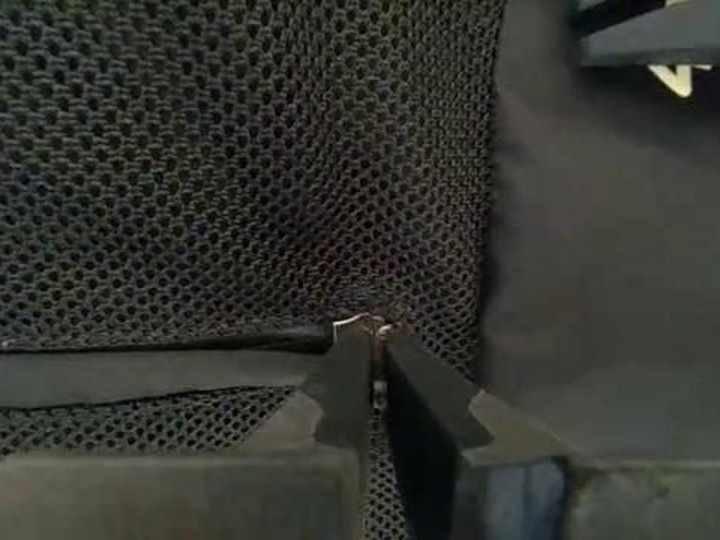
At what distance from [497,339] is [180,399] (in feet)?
0.26

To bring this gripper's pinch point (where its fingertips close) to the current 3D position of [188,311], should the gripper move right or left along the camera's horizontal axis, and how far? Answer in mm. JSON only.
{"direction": "left", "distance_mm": 44}

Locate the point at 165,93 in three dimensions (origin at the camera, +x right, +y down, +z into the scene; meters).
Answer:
(-0.038, -0.034, 0.092)

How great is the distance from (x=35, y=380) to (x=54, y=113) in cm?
5.8

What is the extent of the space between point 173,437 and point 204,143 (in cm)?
6.9

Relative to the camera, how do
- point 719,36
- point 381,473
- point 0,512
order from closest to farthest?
point 0,512 < point 719,36 < point 381,473

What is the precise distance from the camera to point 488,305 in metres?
0.13

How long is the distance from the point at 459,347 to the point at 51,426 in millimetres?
99

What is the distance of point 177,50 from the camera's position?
0.09 m

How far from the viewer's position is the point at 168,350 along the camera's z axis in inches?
4.30

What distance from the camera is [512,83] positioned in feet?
0.38

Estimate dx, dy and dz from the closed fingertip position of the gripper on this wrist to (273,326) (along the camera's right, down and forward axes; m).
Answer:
(-0.025, -0.006, 0.005)

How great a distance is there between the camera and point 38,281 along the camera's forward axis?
9.6 cm

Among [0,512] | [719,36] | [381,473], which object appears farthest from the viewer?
[381,473]

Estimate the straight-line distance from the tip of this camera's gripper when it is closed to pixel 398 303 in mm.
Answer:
17

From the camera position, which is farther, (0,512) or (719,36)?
(719,36)

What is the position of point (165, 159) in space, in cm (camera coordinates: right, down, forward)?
(-3.9, -2.2, 9.5)

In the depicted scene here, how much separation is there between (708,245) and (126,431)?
155 millimetres

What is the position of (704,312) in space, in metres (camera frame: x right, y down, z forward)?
(0.093, 0.012, 0.136)

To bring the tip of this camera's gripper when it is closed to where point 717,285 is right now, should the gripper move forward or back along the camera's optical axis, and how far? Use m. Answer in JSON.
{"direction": "forward", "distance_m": 0.026}

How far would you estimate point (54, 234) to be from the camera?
94mm

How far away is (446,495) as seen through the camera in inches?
2.47

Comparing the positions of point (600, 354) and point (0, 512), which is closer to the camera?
point (0, 512)

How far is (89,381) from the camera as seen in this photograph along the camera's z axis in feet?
0.35

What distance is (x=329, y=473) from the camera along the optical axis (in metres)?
0.03

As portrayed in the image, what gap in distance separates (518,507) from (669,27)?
0.10 m
